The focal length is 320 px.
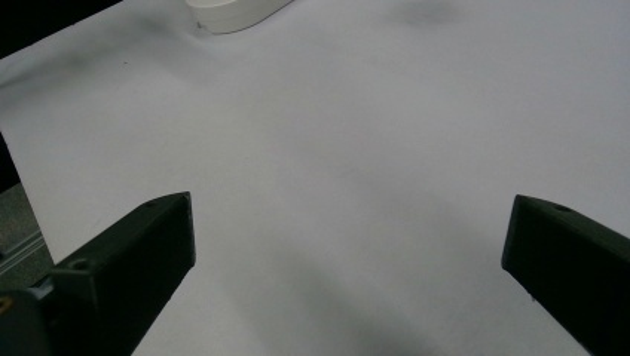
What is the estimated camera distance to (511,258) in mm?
86

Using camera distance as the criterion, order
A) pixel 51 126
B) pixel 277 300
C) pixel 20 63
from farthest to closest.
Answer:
1. pixel 20 63
2. pixel 51 126
3. pixel 277 300

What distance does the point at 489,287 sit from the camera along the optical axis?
14.0 centimetres

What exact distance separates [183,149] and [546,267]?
232 millimetres

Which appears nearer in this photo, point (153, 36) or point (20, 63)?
point (153, 36)

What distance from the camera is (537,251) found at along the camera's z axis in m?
0.077

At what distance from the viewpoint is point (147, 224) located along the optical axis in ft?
0.246

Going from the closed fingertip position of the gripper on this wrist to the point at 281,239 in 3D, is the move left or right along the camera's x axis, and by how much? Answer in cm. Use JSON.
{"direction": "left", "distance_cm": 2.7}

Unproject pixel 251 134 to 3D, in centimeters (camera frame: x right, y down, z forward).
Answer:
(-4.6, -3.2, 23.6)

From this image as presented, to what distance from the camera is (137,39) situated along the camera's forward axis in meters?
0.383

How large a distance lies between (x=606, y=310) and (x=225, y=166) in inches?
7.93

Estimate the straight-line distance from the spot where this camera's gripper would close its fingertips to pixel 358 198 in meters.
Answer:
0.072

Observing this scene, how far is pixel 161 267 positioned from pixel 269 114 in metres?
0.180

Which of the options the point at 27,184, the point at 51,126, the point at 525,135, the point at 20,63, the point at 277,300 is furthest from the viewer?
the point at 20,63

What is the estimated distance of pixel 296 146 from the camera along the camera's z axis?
21.8 cm

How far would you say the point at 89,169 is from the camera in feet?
0.839

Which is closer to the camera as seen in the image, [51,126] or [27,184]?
[27,184]

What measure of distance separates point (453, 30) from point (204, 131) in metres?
0.211

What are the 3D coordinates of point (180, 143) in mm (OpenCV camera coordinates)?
(-103, -27, 249)

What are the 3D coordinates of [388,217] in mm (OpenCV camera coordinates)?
(39, 21, 171)

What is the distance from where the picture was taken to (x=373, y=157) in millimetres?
197

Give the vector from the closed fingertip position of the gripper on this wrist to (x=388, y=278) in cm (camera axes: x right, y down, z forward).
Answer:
(2.6, 4.1, 4.0)

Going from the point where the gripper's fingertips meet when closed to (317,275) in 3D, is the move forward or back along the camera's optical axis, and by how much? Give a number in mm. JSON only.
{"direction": "forward", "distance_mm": 50}

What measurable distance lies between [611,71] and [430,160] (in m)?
0.124

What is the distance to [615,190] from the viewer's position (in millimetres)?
152

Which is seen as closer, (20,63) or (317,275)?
(317,275)

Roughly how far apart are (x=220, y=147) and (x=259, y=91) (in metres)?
0.062
